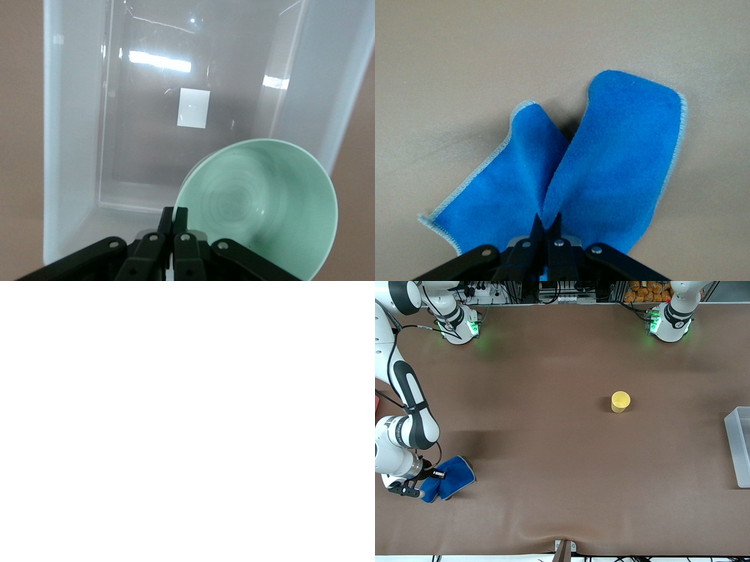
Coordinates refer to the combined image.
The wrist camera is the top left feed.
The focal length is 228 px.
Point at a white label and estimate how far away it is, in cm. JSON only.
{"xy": [193, 107], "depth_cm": 27.8}
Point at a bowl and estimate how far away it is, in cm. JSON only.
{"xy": [260, 205], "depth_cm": 20.6}
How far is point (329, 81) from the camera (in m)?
0.214
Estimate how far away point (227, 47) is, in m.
0.263
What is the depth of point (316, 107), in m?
0.227
